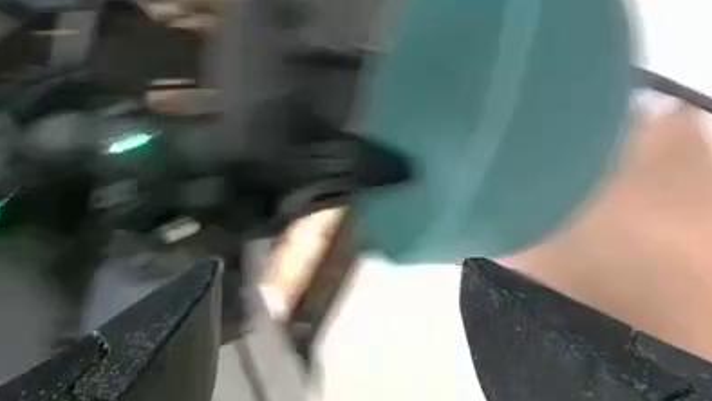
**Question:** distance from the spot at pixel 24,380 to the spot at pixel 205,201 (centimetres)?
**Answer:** 18.3 centimetres.

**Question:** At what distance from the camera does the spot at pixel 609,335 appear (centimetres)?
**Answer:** 7.9 centimetres.

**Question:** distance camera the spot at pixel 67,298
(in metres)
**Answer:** 0.193 metres.

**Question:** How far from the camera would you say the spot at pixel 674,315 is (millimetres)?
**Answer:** 296 millimetres.

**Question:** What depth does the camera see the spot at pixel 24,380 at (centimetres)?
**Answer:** 6.0 centimetres.

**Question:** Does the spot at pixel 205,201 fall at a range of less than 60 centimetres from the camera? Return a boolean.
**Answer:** True

